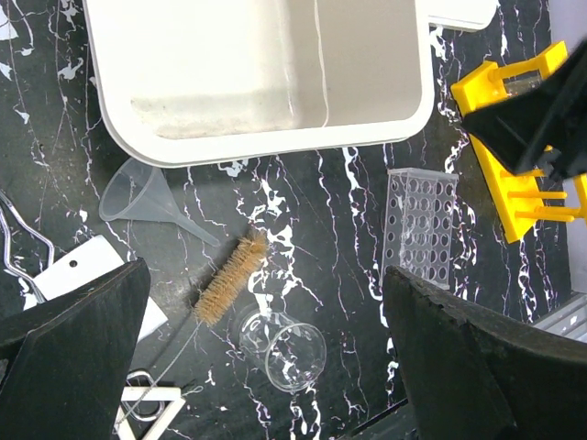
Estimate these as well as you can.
Measured sideways from the fingers, the position of the funnel is 110 mm to the left.
The gripper's remaining advance to be level with the funnel is 145 mm.
Measured along the approach axis, the fingertips are short of the brush at 242,265 by 116 mm.
